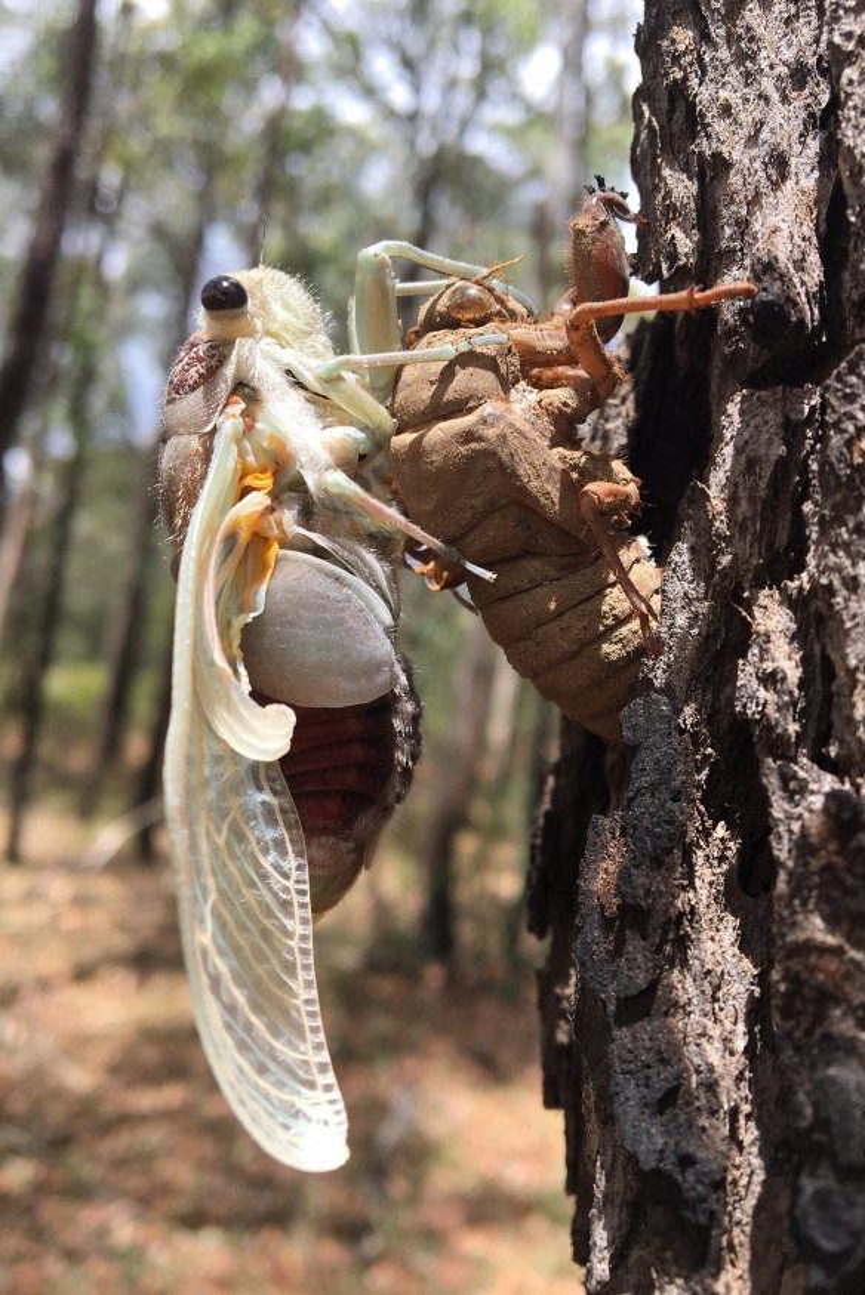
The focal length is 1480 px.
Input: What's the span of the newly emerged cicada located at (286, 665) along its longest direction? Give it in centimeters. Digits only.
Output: 7
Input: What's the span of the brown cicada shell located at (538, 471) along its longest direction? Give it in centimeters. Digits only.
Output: 4
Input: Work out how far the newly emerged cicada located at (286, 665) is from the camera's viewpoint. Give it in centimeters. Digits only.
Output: 11
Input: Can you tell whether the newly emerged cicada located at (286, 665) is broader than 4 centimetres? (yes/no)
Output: No
